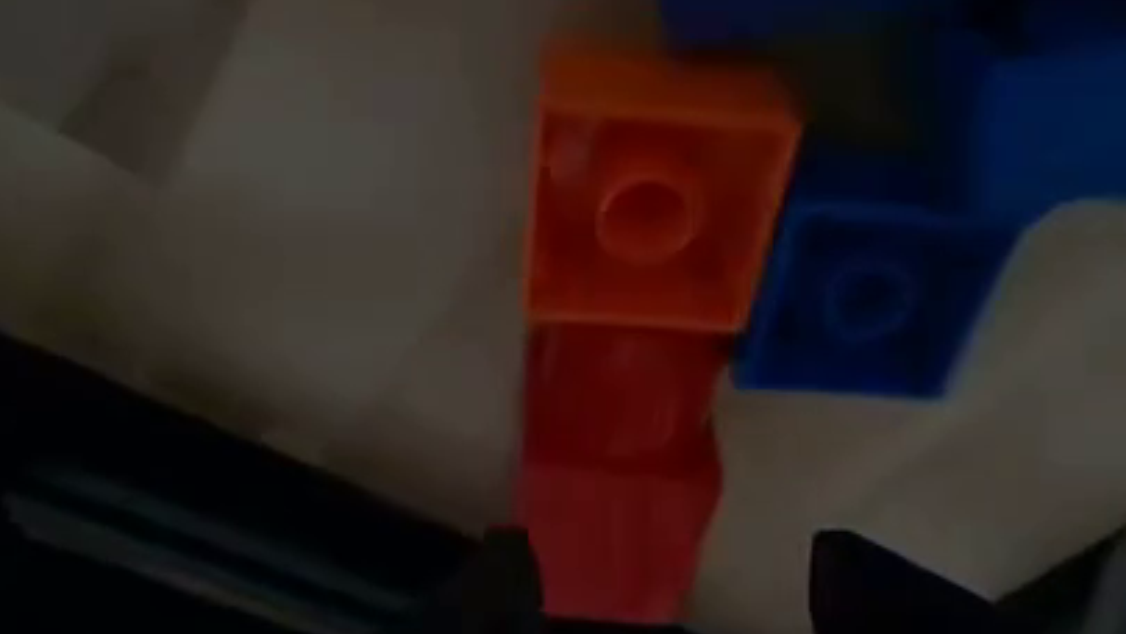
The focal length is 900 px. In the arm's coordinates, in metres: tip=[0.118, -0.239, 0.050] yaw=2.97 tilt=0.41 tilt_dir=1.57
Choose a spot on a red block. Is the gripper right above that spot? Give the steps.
Red block: at (624, 482)
Going straight down, the gripper lands at: (654, 387)
Error right in the picture ≈ -0.004 m
Error up in the picture ≈ -0.016 m
Picture right, in the arm's axes = (cos(yaw), sin(yaw)) = (cos(2.97), sin(2.97)) = (-0.985, 0.171)
Picture up, in the arm's axes = (-sin(yaw), cos(yaw)) = (-0.171, -0.985)
Move = error right · picture right + error up · picture up = -0.004 · (-0.985, 0.171) + (-0.016) · (-0.171, -0.985) = (0.007, 0.015) m
New position = tip + move = (0.118, -0.239) + (0.007, 0.015) = (0.125, -0.224) m
Distance to move = √(0.007² + 0.015²) = 0.017 m
Lined up (within 0.02 m)? 0.017 < 0.02, so yes
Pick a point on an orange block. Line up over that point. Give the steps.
Orange block: at (665, 134)
Going straight down, the gripper lands at: (654, 387)
Error right in the picture ≈ 0.001 m
Error up in the picture ≈ 0.038 m
Picture right, in the arm's axes = (cos(yaw), sin(yaw)) = (cos(2.97), sin(2.97)) = (-0.985, 0.171)
Picture up, in the arm's axes = (-sin(yaw), cos(yaw)) = (-0.171, -0.985)
Move = error right · picture right + error up · picture up = 0.001 · (-0.985, 0.171) + 0.038 · (-0.171, -0.985) = (-0.007, -0.037) m
New position = tip + move = (0.118, -0.239) + (-0.007, -0.037) = (0.111, -0.276) m
Distance to move = √((-0.007)² + (-0.037)²) = 0.038 m
Already lined up (within 0.02 m)? 0.038 ≥ 0.02, so no
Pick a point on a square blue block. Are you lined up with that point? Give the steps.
Square blue block: at (1099, 76)
Going straight down, the gripper lands at: (654, 387)
Error right in the picture ≈ 0.046 m
Error up in the picture ≈ 0.049 m
Picture right, in the arm's axes = (cos(yaw), sin(yaw)) = (cos(2.97), sin(2.97)) = (-0.985, 0.171)
Picture up, in the arm's axes = (-sin(yaw), cos(yaw)) = (-0.171, -0.985)
Move = error right · picture right + error up · picture up = 0.046 · (-0.985, 0.171) + 0.049 · (-0.171, -0.985) = (-0.054, -0.040) m
New position = tip + move = (0.118, -0.239) + (-0.054, -0.040) = (0.064, -0.279) m
Distance to move = √((-0.054)² + (-0.040)²) = 0.067 m
Lined up (within 0.02 m)? 0.067 ≥ 0.02, so no
